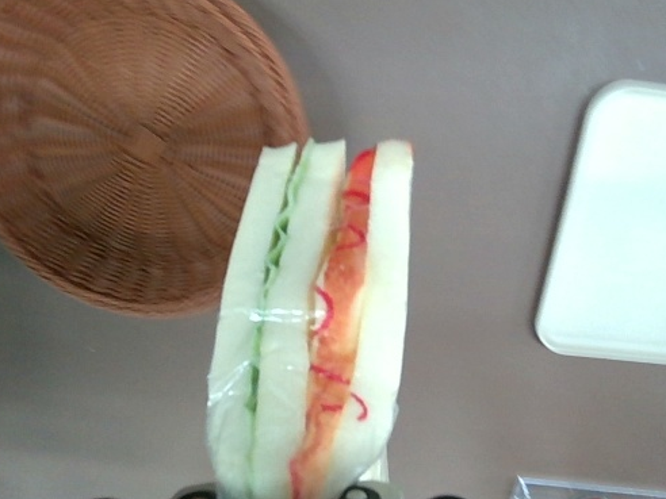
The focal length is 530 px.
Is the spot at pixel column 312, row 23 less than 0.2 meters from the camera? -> No
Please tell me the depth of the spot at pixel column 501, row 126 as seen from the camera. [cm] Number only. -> 46.5
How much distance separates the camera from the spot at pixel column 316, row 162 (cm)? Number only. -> 14.9
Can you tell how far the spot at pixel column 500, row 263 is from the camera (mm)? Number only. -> 505
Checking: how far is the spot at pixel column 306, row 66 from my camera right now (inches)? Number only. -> 18.2
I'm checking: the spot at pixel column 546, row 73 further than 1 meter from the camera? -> No
